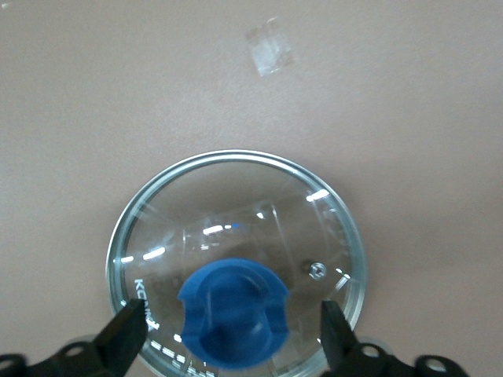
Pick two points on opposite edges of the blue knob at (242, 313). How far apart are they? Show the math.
Physical size: about 5.4 cm
Opposite edges: (184, 313), (285, 313)
Apparent size = 285 - 184 = 101 px
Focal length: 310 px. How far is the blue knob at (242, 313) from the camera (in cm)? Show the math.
Distance = focal length * physical size / apparent size = 310 * 5.4 / 101 = 16.6 cm
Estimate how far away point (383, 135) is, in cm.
19.5
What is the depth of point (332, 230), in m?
0.199
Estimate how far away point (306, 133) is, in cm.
19.4
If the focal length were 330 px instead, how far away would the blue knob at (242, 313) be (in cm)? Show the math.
Distance = focal length * physical size / apparent size = 330 * 5.4 / 101 = 17.6 cm
